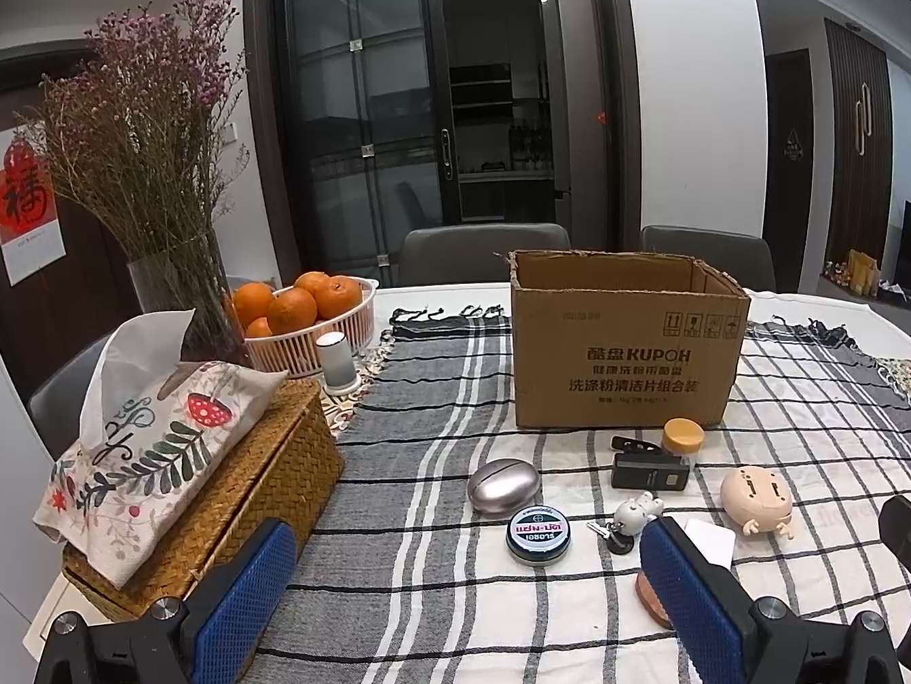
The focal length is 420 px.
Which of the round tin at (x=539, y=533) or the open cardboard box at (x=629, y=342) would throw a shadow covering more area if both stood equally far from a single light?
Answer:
the open cardboard box
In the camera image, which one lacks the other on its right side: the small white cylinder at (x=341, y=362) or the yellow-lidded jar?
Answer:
the yellow-lidded jar
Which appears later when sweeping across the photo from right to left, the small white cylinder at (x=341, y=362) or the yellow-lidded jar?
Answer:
the small white cylinder
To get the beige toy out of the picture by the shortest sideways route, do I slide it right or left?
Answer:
right
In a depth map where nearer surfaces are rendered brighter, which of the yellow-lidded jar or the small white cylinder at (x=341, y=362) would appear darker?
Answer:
the small white cylinder
